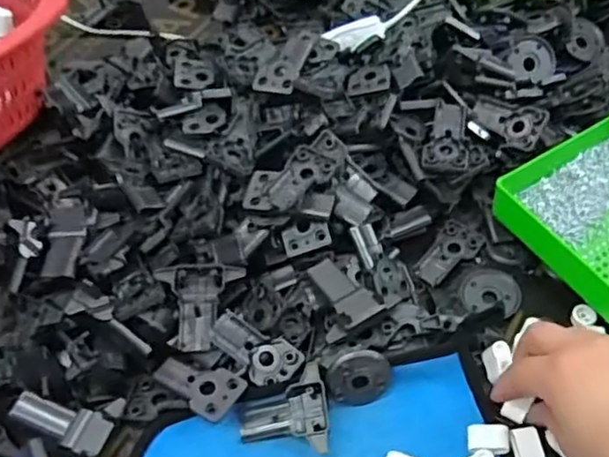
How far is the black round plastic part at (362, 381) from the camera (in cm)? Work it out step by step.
Edge pixels: (325, 377), (391, 377)
Actual size ≈ 4.2 cm
Apparent size = 391 - 325 = 66 px
Focal length ≈ 660 px
Depth = focal length × actual size / apparent size = 660 × 4.2 / 66 = 42.0 cm
